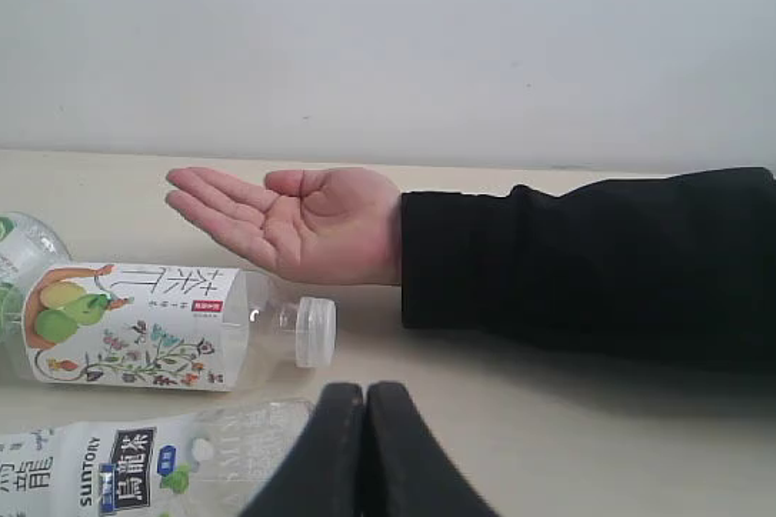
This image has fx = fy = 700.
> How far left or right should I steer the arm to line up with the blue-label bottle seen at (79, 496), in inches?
Left 4 inches.
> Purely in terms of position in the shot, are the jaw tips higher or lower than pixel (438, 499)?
Higher.
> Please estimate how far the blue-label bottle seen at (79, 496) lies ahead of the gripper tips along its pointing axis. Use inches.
5 inches.
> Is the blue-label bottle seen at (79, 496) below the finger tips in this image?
Yes.
